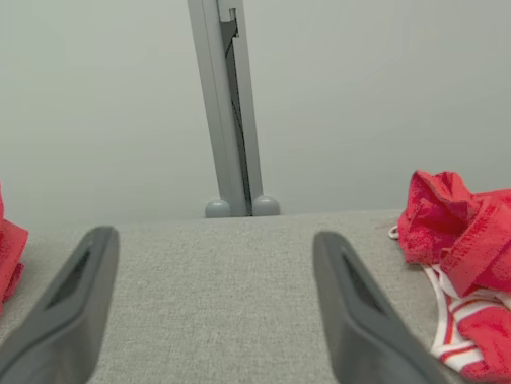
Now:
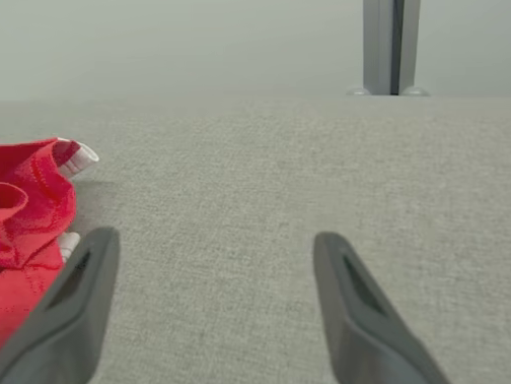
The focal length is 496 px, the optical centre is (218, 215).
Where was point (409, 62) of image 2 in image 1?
[255, 175]
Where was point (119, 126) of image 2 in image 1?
out of view
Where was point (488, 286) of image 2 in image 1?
out of view
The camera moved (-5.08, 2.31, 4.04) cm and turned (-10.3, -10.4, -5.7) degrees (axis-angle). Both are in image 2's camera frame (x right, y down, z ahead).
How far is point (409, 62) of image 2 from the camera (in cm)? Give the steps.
Match in image 1: (255, 175)
Lens distortion: small
Corrected for the turn = (255, 175) rotated by (10.3, 10.4, 5.7) degrees = (359, 89)
Disparity in x = 359 - 409 = -50 px
Pixels from centre = 359 - 218 = 141 px
Depth = (focal length × move right - pixels from centre × move ahead) / disparity = (496 × (-5.08) - 141 × 4.04) / (-50) = (-2519.68 - 569.64) / (-50) = -3089.32 / (-50) = 61.8 cm
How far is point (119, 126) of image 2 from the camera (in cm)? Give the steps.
Match in image 1: out of view, so can't triangulate
Depth ≈ 38.1 cm
